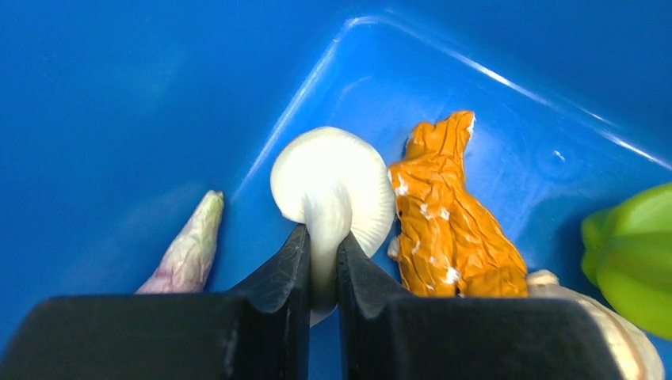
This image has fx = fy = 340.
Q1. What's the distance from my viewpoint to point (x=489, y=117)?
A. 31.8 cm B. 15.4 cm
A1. B

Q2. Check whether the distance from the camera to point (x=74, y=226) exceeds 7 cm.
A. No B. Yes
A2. B

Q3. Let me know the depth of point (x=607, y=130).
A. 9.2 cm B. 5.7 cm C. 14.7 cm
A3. C

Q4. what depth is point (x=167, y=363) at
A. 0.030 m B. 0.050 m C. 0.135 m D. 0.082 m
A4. A

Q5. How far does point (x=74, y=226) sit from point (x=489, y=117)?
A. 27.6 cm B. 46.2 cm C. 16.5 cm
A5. C

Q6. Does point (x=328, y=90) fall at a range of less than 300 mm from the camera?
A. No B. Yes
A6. B

